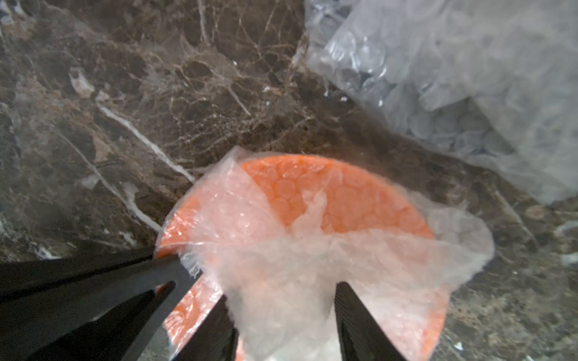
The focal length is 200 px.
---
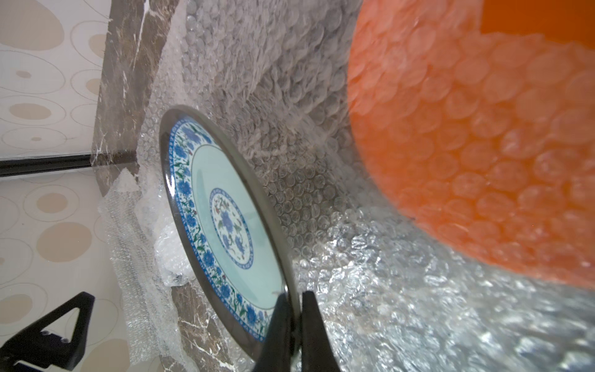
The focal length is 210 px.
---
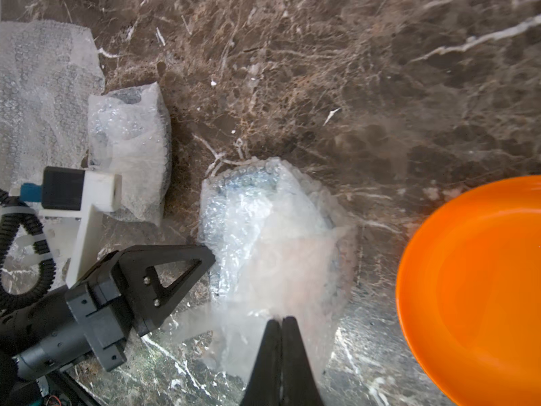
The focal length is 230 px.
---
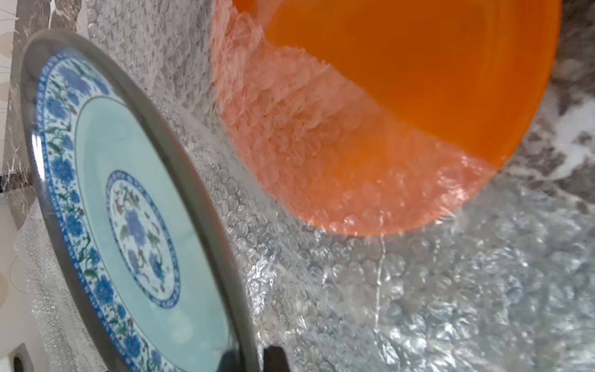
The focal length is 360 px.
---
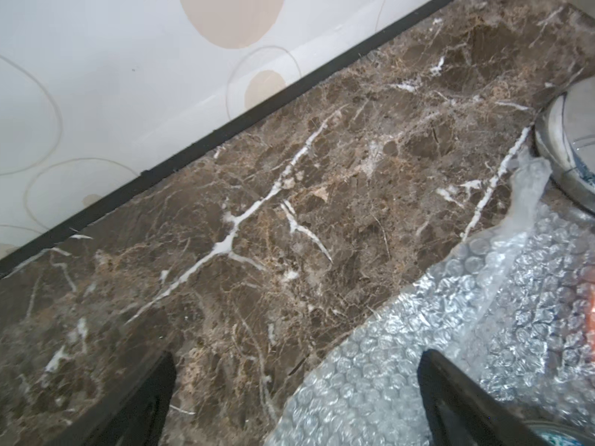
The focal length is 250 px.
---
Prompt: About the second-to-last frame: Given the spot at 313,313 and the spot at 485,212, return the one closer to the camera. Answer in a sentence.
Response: In the comparison between the spot at 313,313 and the spot at 485,212, the closer to the camera is the spot at 485,212.

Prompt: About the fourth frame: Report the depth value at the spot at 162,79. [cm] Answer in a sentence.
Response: The z-distance from the camera to the spot at 162,79 is 25.8 centimeters.

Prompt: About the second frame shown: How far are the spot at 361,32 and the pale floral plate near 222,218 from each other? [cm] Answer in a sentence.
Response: distance from the spot at 361,32 to the pale floral plate near 222,218 is roughly 13.1 centimeters

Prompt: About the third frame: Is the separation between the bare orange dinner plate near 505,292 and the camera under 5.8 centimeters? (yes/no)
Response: No

